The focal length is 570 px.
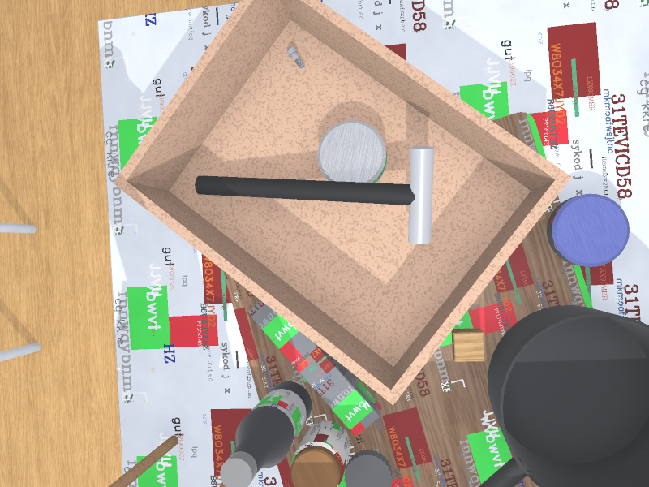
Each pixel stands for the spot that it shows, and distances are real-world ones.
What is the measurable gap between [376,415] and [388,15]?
500mm

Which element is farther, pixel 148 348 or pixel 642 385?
pixel 148 348

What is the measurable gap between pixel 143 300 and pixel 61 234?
1204 millimetres

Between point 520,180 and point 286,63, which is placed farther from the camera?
point 286,63

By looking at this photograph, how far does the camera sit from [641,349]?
2.209 ft

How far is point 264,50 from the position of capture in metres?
0.73

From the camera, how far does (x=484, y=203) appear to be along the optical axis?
2.303 feet

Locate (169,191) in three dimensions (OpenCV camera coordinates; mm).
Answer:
(-208, -69, 760)

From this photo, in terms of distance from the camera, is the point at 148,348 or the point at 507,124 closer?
the point at 507,124

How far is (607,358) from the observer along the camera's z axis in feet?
2.23

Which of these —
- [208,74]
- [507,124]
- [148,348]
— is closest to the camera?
[208,74]

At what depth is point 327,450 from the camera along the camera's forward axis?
0.64 m

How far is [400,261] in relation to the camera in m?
0.72

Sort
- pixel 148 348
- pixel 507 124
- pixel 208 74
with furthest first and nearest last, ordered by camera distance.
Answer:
pixel 148 348
pixel 507 124
pixel 208 74

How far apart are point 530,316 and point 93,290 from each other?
1.49m

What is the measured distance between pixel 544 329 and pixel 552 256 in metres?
0.14

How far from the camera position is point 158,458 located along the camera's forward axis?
2.301 feet

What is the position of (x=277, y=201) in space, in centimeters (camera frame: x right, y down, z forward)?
(-6.2, -5.5, 74.0)

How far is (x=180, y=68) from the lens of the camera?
0.77 m

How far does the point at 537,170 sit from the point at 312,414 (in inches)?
16.05

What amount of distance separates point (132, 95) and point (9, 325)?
1.39 metres

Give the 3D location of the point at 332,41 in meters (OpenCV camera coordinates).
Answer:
(0.009, -0.247, 0.693)

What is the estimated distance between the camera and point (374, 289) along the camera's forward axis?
721mm
